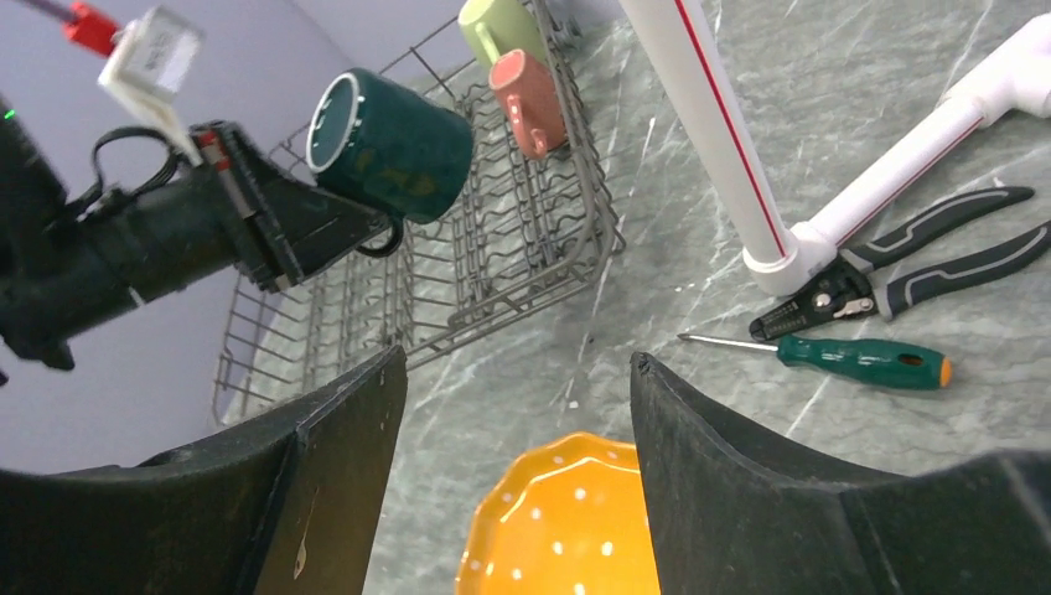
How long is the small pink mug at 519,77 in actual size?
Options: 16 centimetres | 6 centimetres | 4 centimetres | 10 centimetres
10 centimetres
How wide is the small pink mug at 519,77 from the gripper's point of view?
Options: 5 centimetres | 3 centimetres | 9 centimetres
5 centimetres
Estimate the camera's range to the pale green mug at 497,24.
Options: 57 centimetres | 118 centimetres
57 centimetres
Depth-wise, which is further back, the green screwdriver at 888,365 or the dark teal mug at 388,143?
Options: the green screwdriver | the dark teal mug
the dark teal mug
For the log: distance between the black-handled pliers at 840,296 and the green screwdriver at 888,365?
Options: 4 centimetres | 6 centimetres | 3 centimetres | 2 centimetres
6 centimetres
